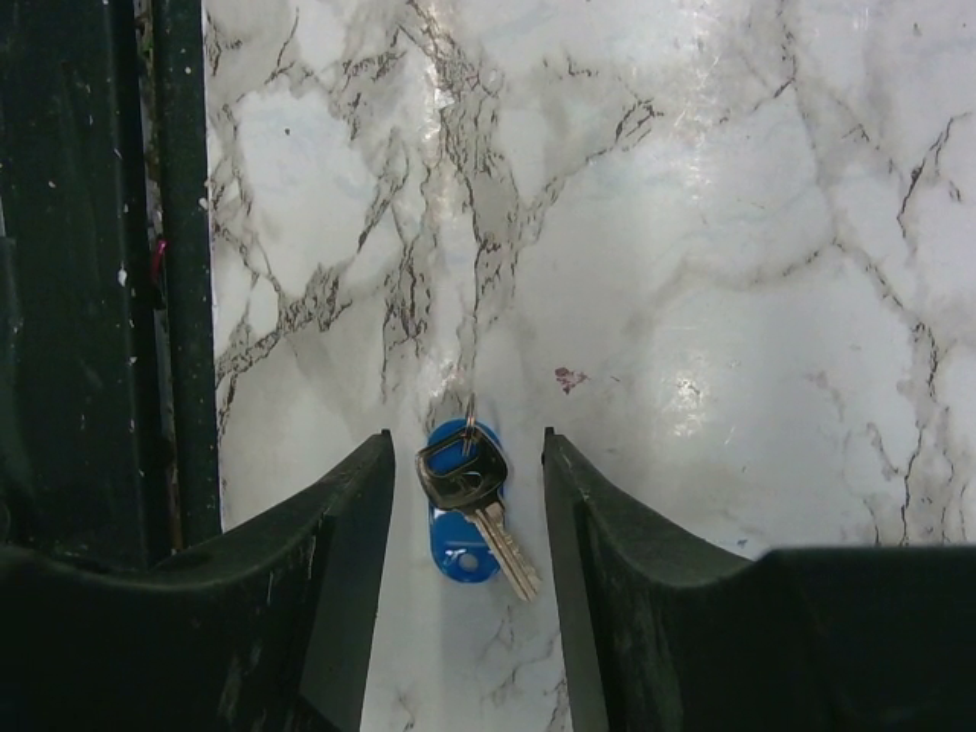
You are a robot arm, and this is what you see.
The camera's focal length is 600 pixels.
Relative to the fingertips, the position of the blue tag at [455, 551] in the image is lower.
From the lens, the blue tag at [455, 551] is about 173 millimeters away.
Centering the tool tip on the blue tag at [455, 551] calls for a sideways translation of 5 millimeters left.
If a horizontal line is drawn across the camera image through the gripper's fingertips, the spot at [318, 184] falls above it.
